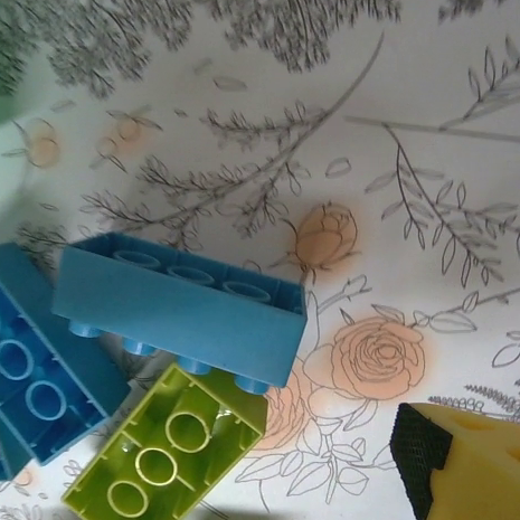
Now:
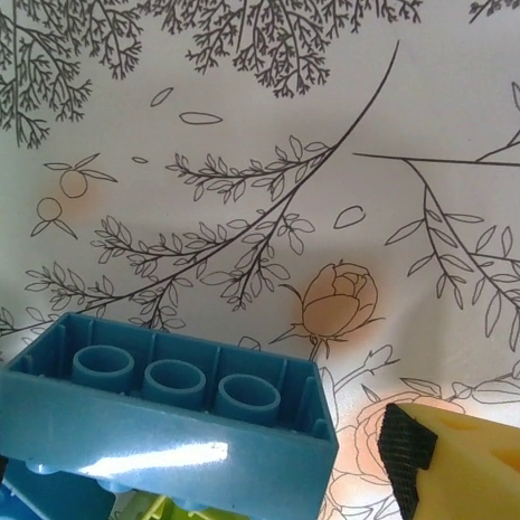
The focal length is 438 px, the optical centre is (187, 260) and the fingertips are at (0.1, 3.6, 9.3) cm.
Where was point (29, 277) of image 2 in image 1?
[84, 201]
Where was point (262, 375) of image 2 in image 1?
[259, 286]
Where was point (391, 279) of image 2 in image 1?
[368, 220]
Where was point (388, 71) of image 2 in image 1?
[374, 56]
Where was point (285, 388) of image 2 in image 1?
[277, 298]
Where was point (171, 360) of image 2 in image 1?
[189, 268]
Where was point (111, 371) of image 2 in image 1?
[143, 263]
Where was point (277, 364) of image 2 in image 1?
[273, 282]
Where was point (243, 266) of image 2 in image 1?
[252, 202]
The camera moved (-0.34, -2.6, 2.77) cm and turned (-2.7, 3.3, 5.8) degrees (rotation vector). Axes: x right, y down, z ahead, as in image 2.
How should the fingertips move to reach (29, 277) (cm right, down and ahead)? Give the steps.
In image 1: (84, 201)
Lens distortion: small
Without the rotation = (84, 201) rotated by (2.7, -3.3, -5.8) degrees = (50, 191)
Parallax in y = 191 - 277 = -86 px
Pixels from centre = 191 - 260 = -69 px
Depth = (focal length * move down - pixels from centre * move ahead) / parallax = (438 * (-2.6) - (-69) * 2.77) / (-86) = (-1138.8 - (-191.13)) / (-86) = -947.67 / (-86) = 11.0 cm
Right of the camera = (x - centre x) * depth / focal length = (29 - 187) * 11.0 / 438 = -4.0 cm
Down from the camera = (y - centre y) * depth / focal length = (277 - 260) * 11.0 / 438 = 0.4 cm
Offset = (right, down, depth) - fingertips = (-4.0, 0.4, 11.0) - (0.1, 3.6, 9.3) = (-4.1, -3.2, 1.7) cm
Between the fingers? no
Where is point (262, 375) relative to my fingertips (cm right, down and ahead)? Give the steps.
In image 1: (259, 286)
Lens distortion: small
Without the rotation = (259, 286) rotated by (2.7, -3.3, -5.8) degrees = (234, 259)
Parallax in y = 259 - 375 = -116 px
Pixels from centre = 259 - 260 = -1 px
Depth = (focal length * move down - pixels from centre * move ahead) / parallax = (438 * (-2.6) - (-1) * 2.77) / (-116) = (-1138.8 - (-2.77)) / (-116) = -1136.03 / (-116) = 9.8 cm
Right of the camera = (x - centre x) * depth / focal length = (262 - 187) * 9.8 / 438 = 1.7 cm
Down from the camera = (y - centre y) * depth / focal length = (375 - 260) * 9.8 / 438 = 2.6 cm
Offset = (right, down, depth) - fingertips = (1.7, 2.6, 9.8) - (0.1, 3.6, 9.3) = (1.6, -1.0, 0.5) cm
Between the fingers? maybe
